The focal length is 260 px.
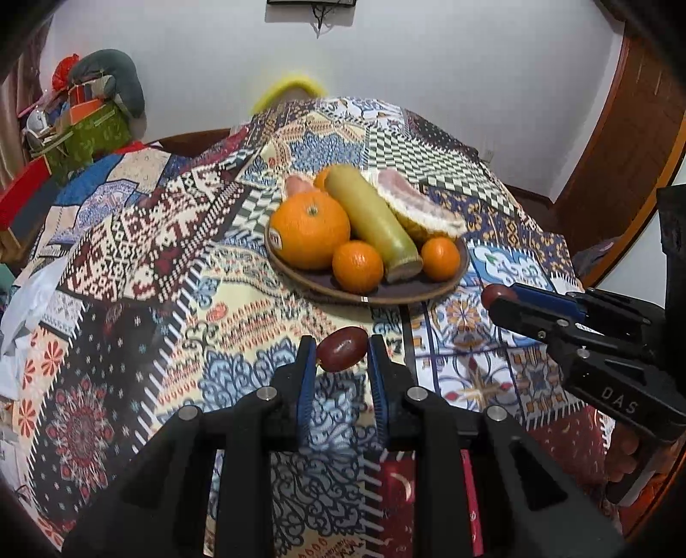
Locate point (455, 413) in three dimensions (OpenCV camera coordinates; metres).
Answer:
(0.034, 0.042, 0.068)

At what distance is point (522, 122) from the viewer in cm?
121.2

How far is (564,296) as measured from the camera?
123 millimetres

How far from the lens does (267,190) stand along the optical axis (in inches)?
11.74

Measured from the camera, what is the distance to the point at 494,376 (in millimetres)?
168

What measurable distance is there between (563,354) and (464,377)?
0.10 m

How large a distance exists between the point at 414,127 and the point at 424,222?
410 millimetres

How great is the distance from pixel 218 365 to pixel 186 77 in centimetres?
147.5

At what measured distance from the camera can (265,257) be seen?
21.5 centimetres

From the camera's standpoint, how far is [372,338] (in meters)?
0.12

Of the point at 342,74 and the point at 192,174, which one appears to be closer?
the point at 192,174

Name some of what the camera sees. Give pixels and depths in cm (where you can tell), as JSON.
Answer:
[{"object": "peeled pomelo", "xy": [418, 210], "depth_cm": 21.0}, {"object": "brown plate", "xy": [365, 293], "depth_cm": 18.6}, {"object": "dark red oval fruit", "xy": [342, 349], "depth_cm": 11.6}, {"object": "wooden door", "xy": [622, 142]}]

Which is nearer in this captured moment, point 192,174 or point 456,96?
point 192,174

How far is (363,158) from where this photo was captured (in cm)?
38.8

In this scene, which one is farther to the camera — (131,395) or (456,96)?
(456,96)

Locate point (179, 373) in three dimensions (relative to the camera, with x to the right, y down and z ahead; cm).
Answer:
(-10.4, 6.1, 13.5)

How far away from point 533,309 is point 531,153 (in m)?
2.01

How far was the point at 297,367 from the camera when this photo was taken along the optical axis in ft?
0.30
